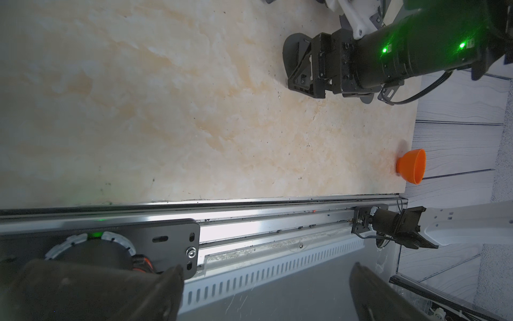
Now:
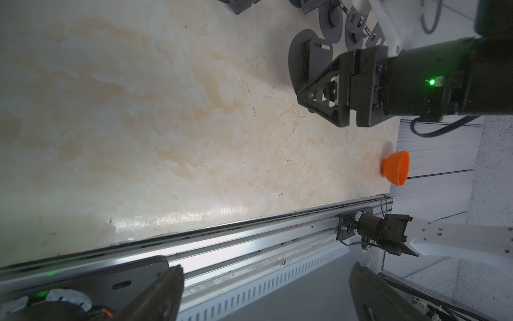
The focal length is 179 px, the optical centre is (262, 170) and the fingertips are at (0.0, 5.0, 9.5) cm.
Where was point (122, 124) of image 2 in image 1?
[169, 93]
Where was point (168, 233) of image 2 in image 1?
[200, 199]
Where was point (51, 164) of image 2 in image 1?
[112, 121]
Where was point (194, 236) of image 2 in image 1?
[220, 208]
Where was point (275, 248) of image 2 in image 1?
[294, 231]
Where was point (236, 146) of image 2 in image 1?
[262, 125]
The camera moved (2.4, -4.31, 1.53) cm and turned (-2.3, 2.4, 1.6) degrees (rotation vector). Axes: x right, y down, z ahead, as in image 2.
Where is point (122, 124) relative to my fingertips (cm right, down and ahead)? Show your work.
In image 1: (169, 93)
Lens distortion: small, but non-square pixels can throw off triangulation
Depth by eye ≈ 18.0 cm
Right of the camera ≈ -14.1 cm
Down from the camera ≈ -4.3 cm
From the fingertips = (right, down, depth) - fingertips = (-14.1, -4.3, 18.0) - (0.0, 5.0, 9.5) = (-14.1, -9.3, 8.5) cm
Is that point where the fingertips would close? no
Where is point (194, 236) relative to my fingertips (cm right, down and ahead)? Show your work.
In image 1: (220, 208)
Lens distortion: small
With the camera's turn undone = (220, 208) rotated by (2.3, -2.4, -1.6) degrees = (213, 202)
Shift in y = 202 - 236 = -34 px
Pixels from centre = 202 - 170 = 32 px
Depth = (focal length * move down - pixels from centre * move ahead) / shift = (179 * (-4.31) - 32 * 1.53) / (-34) = (-771.49 - 48.96) / (-34) = -820.45 / (-34) = 24.1 cm
Right of the camera ≈ -9.1 cm
Down from the camera ≈ 8.4 cm
From the fingertips = (right, down, depth) - fingertips = (-9.1, 8.4, 24.1) - (0.0, 5.0, 9.5) = (-9.1, 3.4, 14.6) cm
Is that point where the fingertips would close? no
